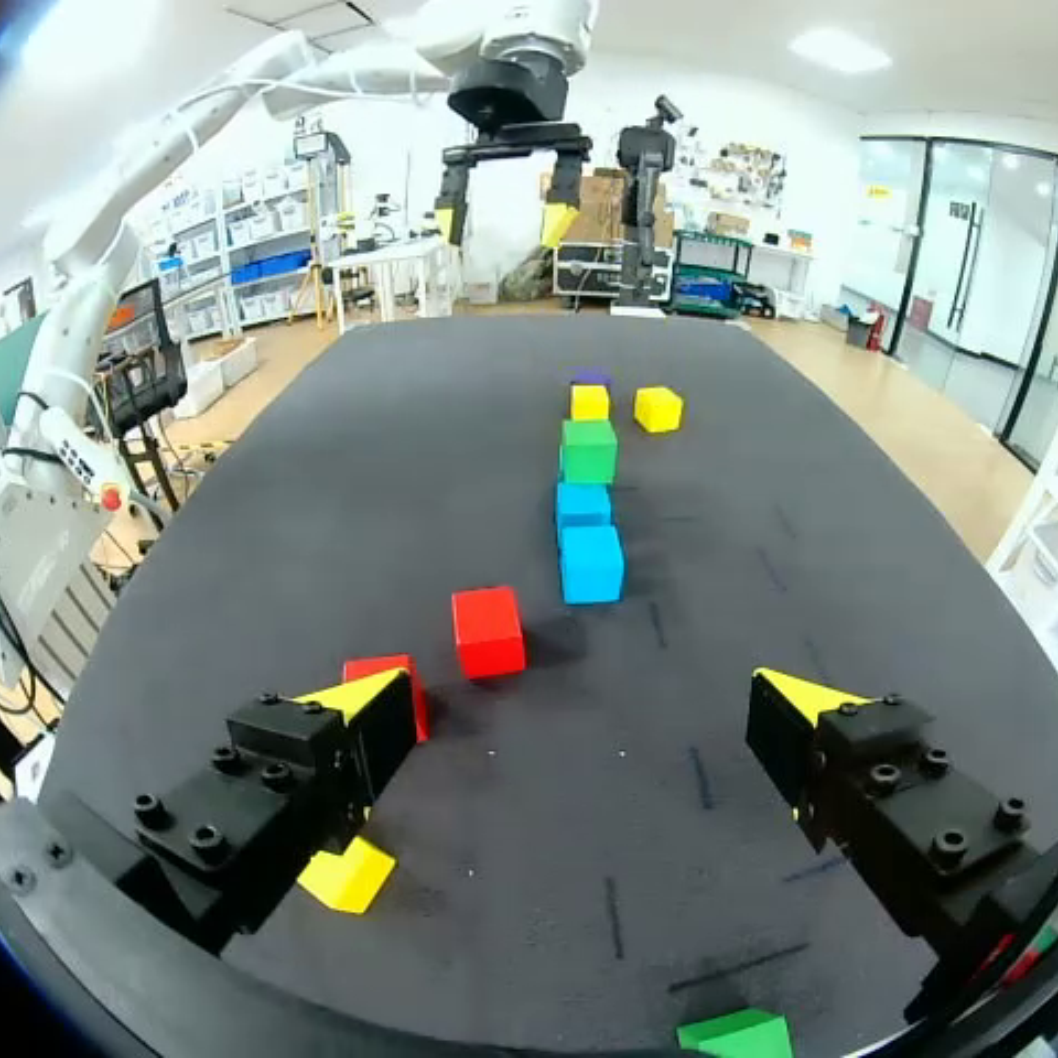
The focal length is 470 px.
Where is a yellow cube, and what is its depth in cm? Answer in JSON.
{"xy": [655, 406], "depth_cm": 39.7}
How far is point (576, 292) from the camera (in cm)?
348.3
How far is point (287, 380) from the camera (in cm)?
231.5
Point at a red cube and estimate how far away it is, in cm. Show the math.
Location: (483, 616)
Edges: (454, 637), (518, 628)
Span in pixels = sqrt((518 - 454)^2 + (637 - 628)^2) = 65 px
Real span: about 2.8 cm
Depth = focal length * real span / span in pixels = 470 * 2.8 / 65 = 20.2 cm
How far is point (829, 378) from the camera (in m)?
2.794
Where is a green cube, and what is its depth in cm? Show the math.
Location: (587, 441)
Edges: (588, 422), (588, 483)
Span in pixels = 483 - 422 = 61 px
Real span: about 3.8 cm
Depth = focal length * real span / span in pixels = 470 * 3.8 / 61 = 29.3 cm
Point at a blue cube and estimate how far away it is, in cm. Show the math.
Location: (591, 552)
Edges: (591, 527), (591, 602)
Span in pixels = 602 - 527 = 75 px
Real span: about 4.0 cm
Depth = focal length * real span / span in pixels = 470 * 4.0 / 75 = 25.1 cm
